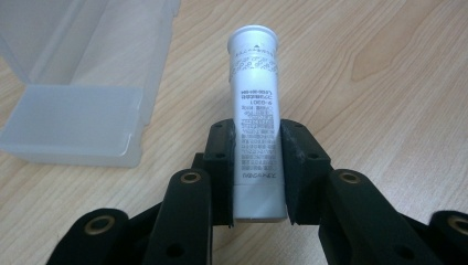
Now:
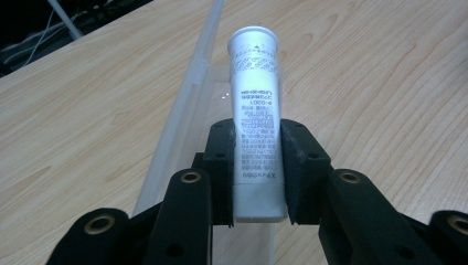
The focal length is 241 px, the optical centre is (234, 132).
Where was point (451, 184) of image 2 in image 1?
[316, 38]
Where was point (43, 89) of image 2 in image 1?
out of view
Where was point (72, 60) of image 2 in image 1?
out of view
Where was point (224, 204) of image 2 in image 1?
on the gripper
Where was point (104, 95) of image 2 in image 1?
out of view
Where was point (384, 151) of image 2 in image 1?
[269, 19]
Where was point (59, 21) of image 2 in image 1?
out of view
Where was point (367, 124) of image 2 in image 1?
[259, 0]
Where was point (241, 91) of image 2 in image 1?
moved
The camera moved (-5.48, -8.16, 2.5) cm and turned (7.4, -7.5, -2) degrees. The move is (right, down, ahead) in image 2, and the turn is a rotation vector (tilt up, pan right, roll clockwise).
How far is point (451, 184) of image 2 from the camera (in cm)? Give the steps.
In image 1: (316, 38)
Lens distortion: small
Without the rotation = (316, 38) rotated by (-7.4, 7.5, 2) degrees = (352, 72)
Parallax in y = 72 - 184 = -112 px
Pixels from centre = 72 - 132 = -60 px
Depth = (focal length * move down - pixels from centre * move ahead) / parallax = (241 * (-8.16) - (-60) * 2.5) / (-112) = (-1966.56 - (-150)) / (-112) = -1816.56 / (-112) = 16.2 cm
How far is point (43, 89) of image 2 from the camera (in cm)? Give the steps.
In image 1: out of view, so can't triangulate
Depth by eye: about 28.1 cm
